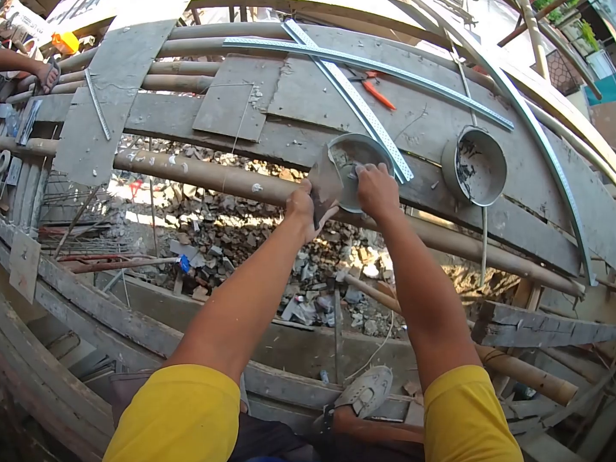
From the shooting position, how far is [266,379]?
57.0 cm

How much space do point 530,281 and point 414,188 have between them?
1.932 feet

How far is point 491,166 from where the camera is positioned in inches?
23.48

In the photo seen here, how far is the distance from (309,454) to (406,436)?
15.6cm

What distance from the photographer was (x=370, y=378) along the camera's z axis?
0.593 metres

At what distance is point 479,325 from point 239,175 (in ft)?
2.455

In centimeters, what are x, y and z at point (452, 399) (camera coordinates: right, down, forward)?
(14.7, 16.5, 19.2)

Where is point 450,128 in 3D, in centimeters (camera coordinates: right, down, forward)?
(38.4, -27.7, 59.4)

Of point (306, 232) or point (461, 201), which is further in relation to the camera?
point (461, 201)

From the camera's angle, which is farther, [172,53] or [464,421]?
[172,53]

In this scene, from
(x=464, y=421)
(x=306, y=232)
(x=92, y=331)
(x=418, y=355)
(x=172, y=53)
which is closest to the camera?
(x=464, y=421)

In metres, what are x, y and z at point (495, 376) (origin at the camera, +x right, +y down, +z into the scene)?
(0.702, 0.525, 0.671)

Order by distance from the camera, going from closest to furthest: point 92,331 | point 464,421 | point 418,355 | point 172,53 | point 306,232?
point 464,421 → point 418,355 → point 306,232 → point 92,331 → point 172,53

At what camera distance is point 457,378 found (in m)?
0.208

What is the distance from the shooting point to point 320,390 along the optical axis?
1.895ft

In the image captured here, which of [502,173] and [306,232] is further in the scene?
[502,173]

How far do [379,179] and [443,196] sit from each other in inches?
9.71

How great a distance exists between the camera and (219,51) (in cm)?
58.2

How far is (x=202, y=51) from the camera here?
576 mm

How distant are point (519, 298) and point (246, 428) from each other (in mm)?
964

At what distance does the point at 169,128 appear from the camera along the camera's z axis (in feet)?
1.876

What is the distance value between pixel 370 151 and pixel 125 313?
75.4 cm

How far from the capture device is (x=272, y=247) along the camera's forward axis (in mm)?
371
